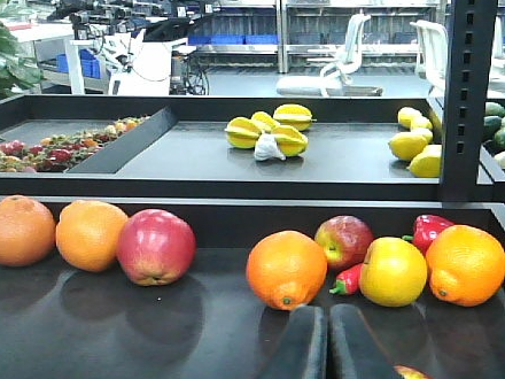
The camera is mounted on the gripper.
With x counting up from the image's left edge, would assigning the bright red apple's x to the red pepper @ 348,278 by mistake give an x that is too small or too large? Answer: Too small.
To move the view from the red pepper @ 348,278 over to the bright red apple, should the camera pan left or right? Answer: Left.
